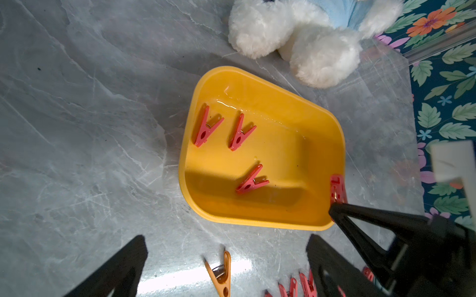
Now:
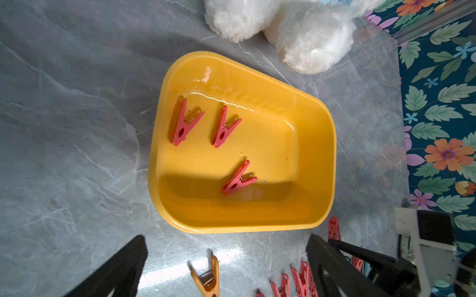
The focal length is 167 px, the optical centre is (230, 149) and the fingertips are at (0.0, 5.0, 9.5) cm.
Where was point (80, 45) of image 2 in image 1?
[125, 59]
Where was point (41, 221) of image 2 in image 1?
[84, 203]
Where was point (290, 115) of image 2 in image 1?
[301, 125]
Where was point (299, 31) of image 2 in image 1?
[311, 51]
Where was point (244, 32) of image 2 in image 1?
[262, 50]
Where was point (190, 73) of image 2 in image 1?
[214, 84]
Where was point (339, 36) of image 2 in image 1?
[347, 56]
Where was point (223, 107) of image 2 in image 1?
[240, 115]
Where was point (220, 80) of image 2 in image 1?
[238, 91]
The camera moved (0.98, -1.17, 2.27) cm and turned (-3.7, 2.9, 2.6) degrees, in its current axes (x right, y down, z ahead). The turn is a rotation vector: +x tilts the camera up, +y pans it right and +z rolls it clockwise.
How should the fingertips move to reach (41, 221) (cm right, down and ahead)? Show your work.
In image 1: (84, 203)
Lens distortion: small
Without the rotation = (84, 203) rotated by (3.7, -2.9, -2.6) degrees = (74, 200)
Shift in x = 74 - 41 = 33 px
Pixels from centre = 74 - 230 = -156 px
Depth = (focal length * move right - pixels from centre * move ahead) / shift = (167 * 0.98 - (-156) * 2.27) / 33 = (163.66 - (-354.12)) / 33 = 517.78 / 33 = 15.7 cm
Right of the camera: about -17.9 cm
Down from the camera: about 6.4 cm
Offset = (right, down, depth) - fingertips = (-17.9, 6.4, 15.7) - (0.0, 5.0, 9.5) = (-17.9, 1.4, 6.2) cm
Between the fingers? no
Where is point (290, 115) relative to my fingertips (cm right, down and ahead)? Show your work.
In image 1: (301, 125)
Lens distortion: small
Without the rotation = (301, 125) rotated by (3.7, -2.9, -2.6) degrees = (291, 111)
Shift in y = 111 - 115 = -4 px, too small to triangulate
Estimated depth: about 27.6 cm
Right of the camera: about 9.9 cm
Down from the camera: about -5.2 cm
Offset = (right, down, depth) - fingertips = (9.9, -5.2, 27.6) - (0.0, 5.0, 9.5) = (9.9, -10.2, 18.1) cm
Between the fingers? no
